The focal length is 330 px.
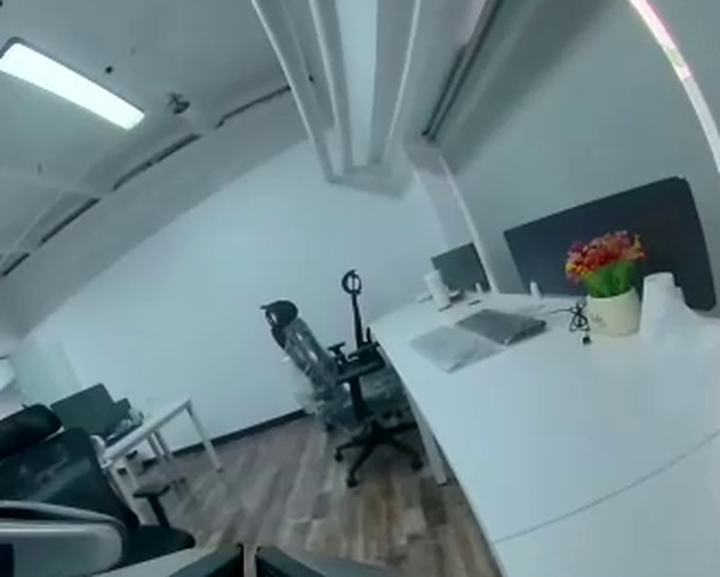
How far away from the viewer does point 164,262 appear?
3130 mm

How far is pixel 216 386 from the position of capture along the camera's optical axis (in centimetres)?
311.6

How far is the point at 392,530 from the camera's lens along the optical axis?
1230 mm

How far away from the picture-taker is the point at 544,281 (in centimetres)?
112.7

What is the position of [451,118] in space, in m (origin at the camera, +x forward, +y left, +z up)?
(1.992, -0.552, 0.979)

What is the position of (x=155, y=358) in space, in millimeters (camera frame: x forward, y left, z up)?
(3094, 2214, -682)

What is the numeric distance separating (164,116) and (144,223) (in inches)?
44.47

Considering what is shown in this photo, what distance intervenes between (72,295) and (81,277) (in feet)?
0.892

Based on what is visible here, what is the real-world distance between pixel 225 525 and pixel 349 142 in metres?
2.854

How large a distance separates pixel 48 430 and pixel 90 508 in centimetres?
40.9

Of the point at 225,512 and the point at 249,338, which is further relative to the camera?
the point at 249,338

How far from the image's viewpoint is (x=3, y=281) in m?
3.066

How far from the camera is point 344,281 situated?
2.573 m

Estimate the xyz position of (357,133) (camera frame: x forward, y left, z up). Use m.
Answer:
(2.621, -0.025, 1.181)

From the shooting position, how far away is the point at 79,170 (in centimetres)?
270.7

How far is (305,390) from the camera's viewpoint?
1801 millimetres

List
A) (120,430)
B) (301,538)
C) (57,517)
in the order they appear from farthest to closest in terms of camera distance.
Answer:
(120,430)
(301,538)
(57,517)

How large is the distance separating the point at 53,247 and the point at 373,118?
395.1 centimetres

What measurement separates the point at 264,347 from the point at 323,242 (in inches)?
45.37

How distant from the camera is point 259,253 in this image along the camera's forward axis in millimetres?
3152

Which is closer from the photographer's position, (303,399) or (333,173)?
(303,399)

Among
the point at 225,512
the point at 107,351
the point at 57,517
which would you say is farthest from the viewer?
the point at 107,351
